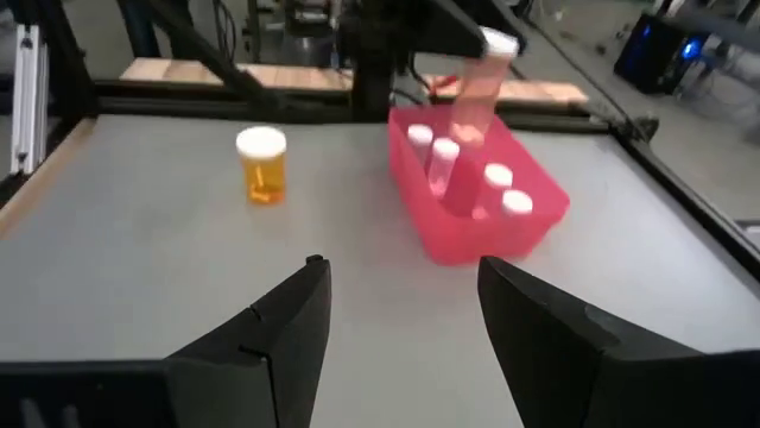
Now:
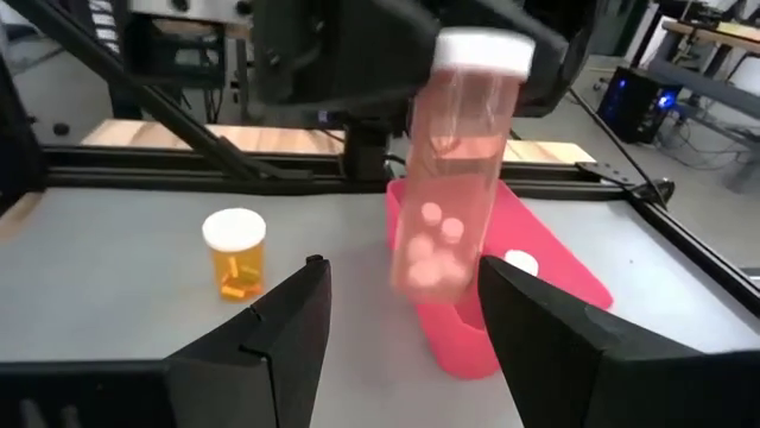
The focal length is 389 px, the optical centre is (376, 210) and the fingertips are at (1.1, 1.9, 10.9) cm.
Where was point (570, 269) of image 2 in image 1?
[548, 191]
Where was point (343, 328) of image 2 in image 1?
[350, 238]
